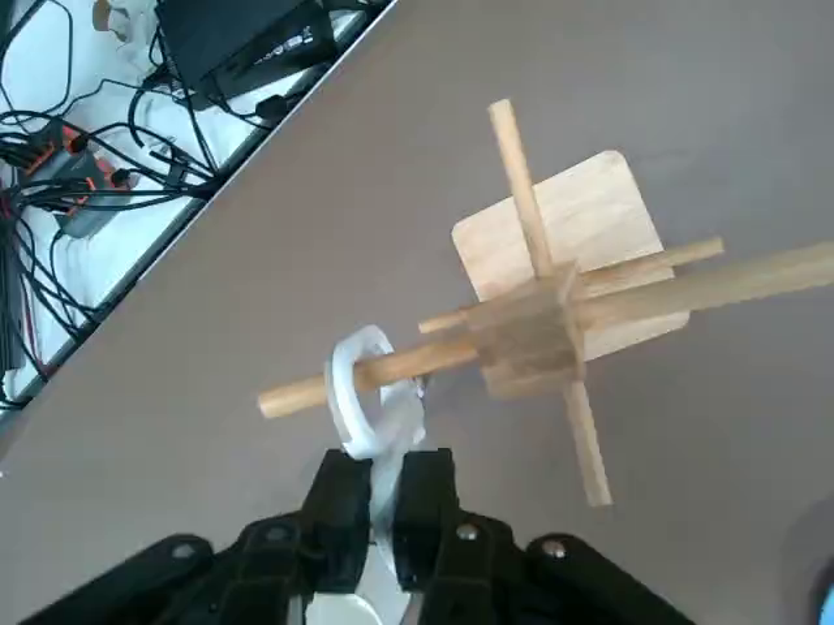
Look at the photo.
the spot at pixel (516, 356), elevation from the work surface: 33.6 cm.
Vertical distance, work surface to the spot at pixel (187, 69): 4.8 cm.
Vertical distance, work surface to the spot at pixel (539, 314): 33.6 cm.
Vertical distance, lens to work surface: 46.4 cm.
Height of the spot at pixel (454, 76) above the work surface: 0.0 cm.
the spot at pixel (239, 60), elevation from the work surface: 3.5 cm.
